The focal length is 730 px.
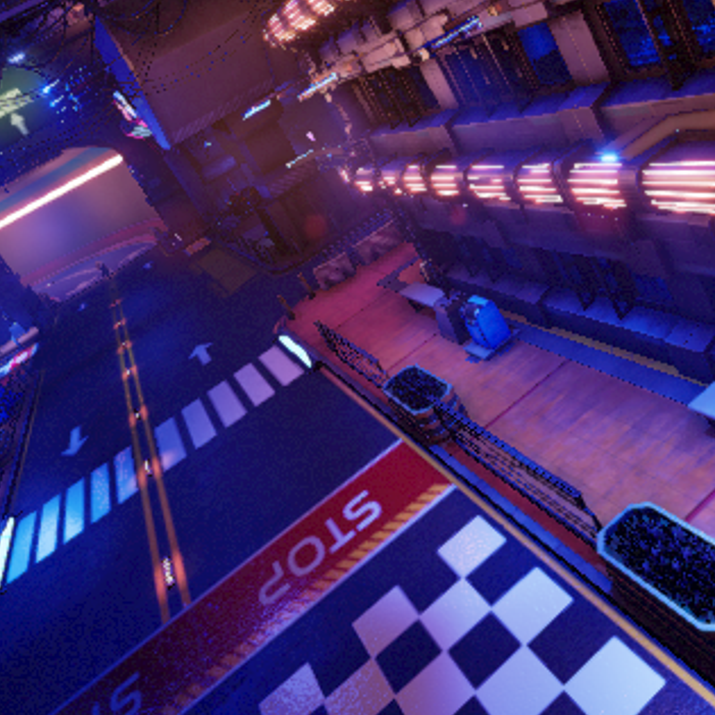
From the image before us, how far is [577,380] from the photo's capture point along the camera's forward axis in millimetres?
14840

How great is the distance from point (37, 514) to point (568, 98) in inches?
840

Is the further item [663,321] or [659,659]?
[663,321]

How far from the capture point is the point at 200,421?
2435 cm

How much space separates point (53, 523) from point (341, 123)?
45992 millimetres

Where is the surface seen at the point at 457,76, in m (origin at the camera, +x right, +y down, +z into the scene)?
(2.14, -6.02, 14.58)

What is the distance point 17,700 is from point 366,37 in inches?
622

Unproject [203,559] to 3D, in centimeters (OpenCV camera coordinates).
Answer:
(-334, 424, 1739)

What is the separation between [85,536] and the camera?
71.1 feet

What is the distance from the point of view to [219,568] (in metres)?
16.7

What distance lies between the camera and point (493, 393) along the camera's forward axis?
16094 millimetres

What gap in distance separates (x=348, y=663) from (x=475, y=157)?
9.12m

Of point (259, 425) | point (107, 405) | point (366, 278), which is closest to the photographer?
point (259, 425)

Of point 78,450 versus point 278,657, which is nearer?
point 278,657

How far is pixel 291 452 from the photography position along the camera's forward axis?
19284 millimetres

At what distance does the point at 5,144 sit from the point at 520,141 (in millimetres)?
53431

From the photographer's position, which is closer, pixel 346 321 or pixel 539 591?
pixel 539 591

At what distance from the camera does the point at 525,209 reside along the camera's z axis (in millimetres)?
14492

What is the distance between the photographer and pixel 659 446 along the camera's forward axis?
40.0ft

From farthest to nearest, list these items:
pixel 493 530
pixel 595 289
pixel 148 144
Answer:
pixel 148 144 > pixel 595 289 > pixel 493 530

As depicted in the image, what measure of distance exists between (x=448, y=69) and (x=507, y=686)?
438 inches

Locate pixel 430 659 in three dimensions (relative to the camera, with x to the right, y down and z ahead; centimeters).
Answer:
(111, 428, 1167)

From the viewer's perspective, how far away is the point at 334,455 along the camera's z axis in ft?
59.1
